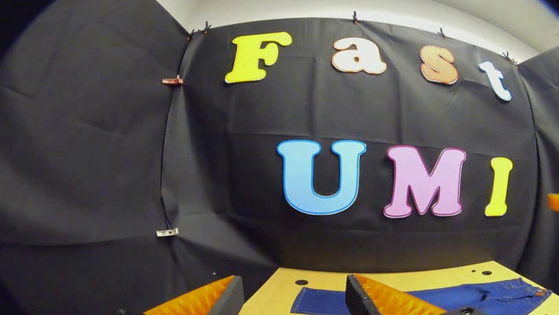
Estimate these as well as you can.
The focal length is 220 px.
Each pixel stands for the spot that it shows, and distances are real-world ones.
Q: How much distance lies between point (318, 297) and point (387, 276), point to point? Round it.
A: 12 inches
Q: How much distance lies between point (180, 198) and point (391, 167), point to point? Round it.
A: 30 inches
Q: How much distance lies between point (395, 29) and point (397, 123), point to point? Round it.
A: 21 inches
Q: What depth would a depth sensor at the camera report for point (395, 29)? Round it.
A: 28 inches
